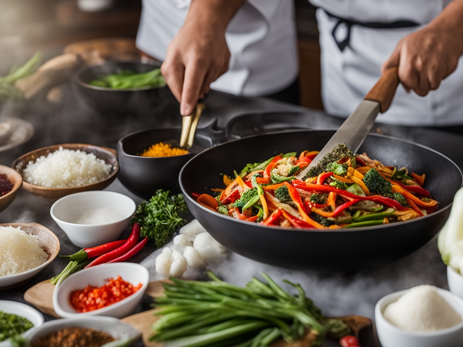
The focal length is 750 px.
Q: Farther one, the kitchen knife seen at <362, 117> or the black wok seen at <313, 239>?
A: The kitchen knife
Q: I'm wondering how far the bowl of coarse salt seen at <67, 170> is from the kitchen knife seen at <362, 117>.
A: ~42.4 cm
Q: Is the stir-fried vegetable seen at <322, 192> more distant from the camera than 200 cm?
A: No
